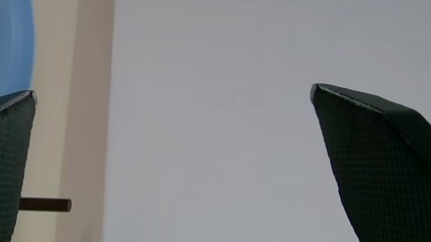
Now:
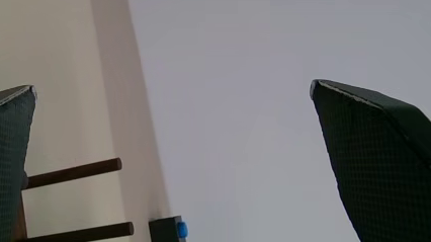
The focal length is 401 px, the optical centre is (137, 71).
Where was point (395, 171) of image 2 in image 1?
on the gripper
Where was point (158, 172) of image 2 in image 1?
[98, 213]
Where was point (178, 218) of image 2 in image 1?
out of view
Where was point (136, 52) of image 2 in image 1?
[107, 86]
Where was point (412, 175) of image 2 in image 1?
on the gripper
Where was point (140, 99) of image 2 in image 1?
[99, 135]
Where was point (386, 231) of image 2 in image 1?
on the gripper
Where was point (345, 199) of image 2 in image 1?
on the gripper
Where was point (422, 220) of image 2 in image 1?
on the gripper
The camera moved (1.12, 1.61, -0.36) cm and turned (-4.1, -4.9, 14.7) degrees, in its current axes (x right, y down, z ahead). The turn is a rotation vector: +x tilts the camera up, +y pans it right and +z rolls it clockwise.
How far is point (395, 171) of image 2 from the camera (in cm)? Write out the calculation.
Match in image 1: it moves with the camera, so can't triangulate
Depth by eye: about 7.0 cm
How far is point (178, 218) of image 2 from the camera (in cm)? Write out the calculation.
Match in image 1: out of view, so can't triangulate
Depth by eye: about 55.2 cm
